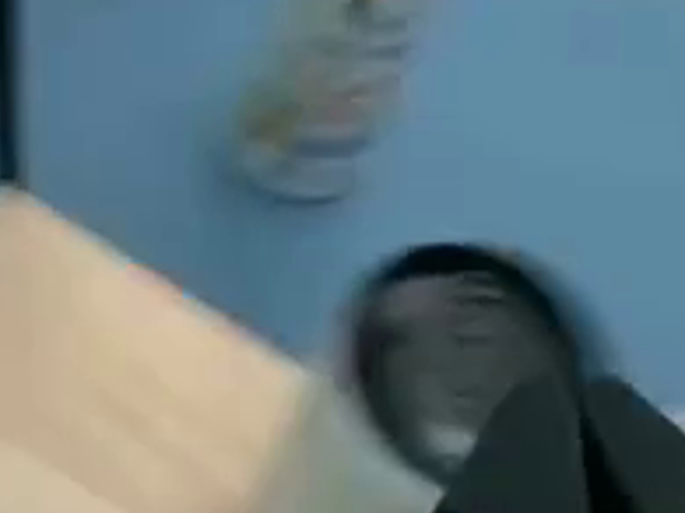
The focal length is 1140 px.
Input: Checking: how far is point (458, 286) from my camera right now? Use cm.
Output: 23.0 centimeters
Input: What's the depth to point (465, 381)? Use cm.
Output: 22.3 centimeters
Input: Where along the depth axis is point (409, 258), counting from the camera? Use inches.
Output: 9.1 inches
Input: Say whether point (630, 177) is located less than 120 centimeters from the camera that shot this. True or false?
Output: true
